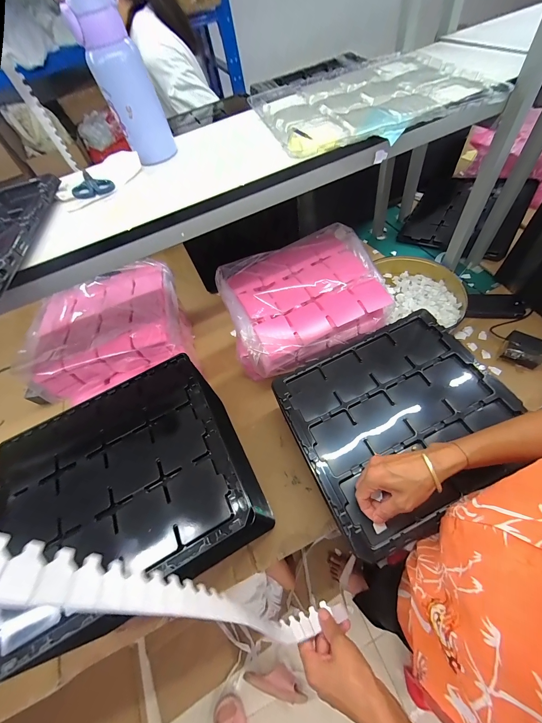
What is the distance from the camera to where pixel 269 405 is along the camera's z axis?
2.292ft

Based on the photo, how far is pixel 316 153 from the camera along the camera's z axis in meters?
0.417

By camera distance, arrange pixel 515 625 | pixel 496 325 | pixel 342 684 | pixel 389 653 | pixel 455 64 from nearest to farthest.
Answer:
1. pixel 515 625
2. pixel 342 684
3. pixel 455 64
4. pixel 496 325
5. pixel 389 653

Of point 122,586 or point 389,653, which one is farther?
point 389,653

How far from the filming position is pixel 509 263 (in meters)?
0.771

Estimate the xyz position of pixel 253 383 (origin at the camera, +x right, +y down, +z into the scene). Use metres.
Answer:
(-0.045, 0.058, 0.736)

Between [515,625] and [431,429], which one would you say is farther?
[431,429]

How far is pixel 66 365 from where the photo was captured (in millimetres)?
618

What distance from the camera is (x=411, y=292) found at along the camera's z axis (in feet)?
2.637

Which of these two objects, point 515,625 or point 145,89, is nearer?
point 515,625

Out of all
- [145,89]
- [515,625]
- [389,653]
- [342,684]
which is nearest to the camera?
[515,625]

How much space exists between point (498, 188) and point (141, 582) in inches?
54.36

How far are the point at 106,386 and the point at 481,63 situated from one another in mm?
1019

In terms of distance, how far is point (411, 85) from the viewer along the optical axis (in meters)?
0.492

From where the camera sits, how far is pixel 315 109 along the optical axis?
1.633 ft

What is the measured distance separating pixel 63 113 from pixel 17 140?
32.0 cm

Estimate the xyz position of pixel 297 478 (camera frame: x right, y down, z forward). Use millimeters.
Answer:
(63, 266, 620)

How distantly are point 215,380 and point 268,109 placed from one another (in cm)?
60.8

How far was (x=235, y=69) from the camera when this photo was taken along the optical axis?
5.033 ft

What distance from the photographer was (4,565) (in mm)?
158

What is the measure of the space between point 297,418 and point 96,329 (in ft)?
1.720

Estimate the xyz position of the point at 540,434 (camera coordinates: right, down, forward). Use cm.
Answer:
(33.7, 9.1, 32.8)

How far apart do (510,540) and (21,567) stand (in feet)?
1.188
